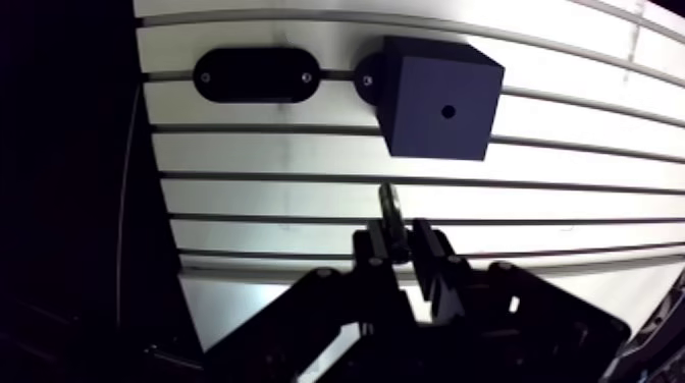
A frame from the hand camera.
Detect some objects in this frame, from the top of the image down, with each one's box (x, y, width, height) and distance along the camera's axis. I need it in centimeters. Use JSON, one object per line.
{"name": "dark blue box", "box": [377, 37, 128, 123], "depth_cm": 25.2}
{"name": "black oval plate", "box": [193, 48, 128, 55], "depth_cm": 29.5}

